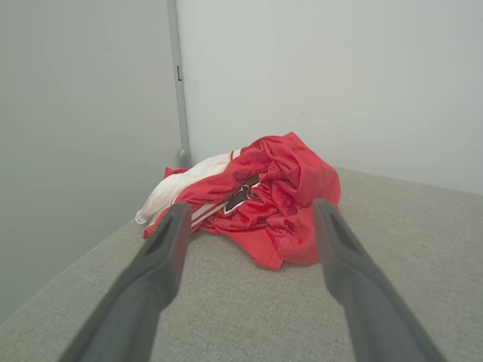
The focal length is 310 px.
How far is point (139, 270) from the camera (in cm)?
7.5
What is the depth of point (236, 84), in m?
0.765
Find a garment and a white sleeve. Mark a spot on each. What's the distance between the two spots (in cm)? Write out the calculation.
Garment: pixel (249, 201), depth ≈ 33.7 cm
White sleeve: pixel (183, 177), depth ≈ 37.0 cm
Offset in the image plane ≈ 8.7 cm
Depth offset = 37.0 − 33.7 = 3.3 cm
Straight-line distance = √(offset in the image plane² + depth offset²) = √(8.7² + 3.3²) = 9.3 cm
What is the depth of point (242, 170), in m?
0.338
